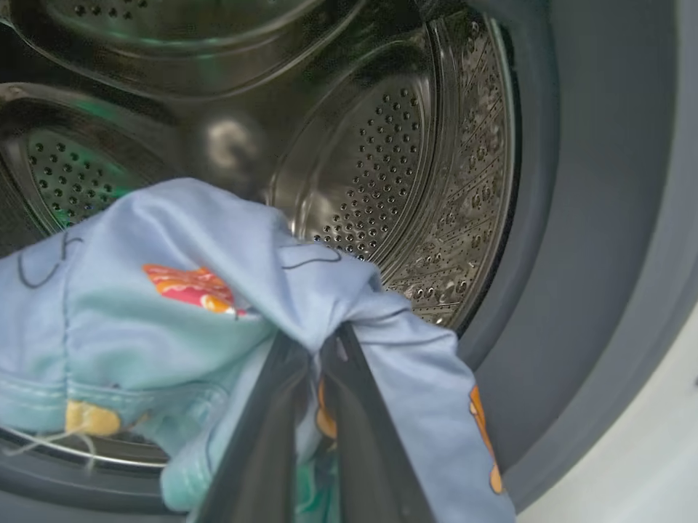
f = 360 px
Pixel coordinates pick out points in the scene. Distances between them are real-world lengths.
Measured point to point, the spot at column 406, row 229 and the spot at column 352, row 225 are 3.0in apart.
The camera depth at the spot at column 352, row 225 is 18.7in.
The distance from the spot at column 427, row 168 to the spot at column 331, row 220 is 5.4in.
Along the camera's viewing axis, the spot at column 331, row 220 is 18.5in out.
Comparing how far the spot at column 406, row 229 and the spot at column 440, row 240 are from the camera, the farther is the spot at column 406, row 229.
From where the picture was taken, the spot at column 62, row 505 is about 6.7in away.
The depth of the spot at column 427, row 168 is 16.9in.
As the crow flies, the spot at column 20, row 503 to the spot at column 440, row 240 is 15.6in.
